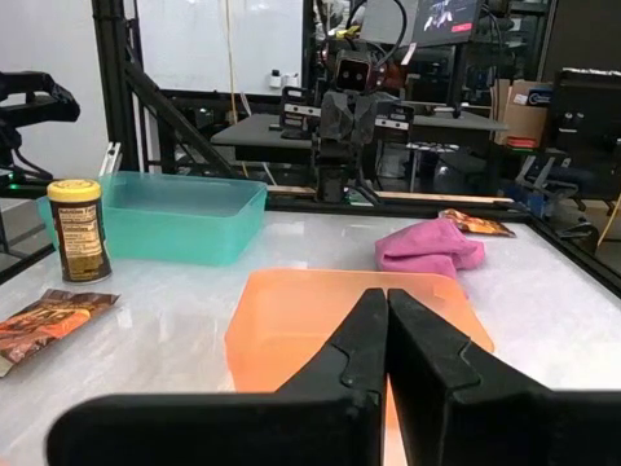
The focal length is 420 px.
**Question:** Left or right: which way must the jaws travel to line up with the yellow-lidded jar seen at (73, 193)?
**Answer:** Going by the photo, left.

**Question:** Measured only along the gripper's pointing direction, how far away from the fingertips is the yellow-lidded jar in centimetres?
**Answer:** About 30.1cm.

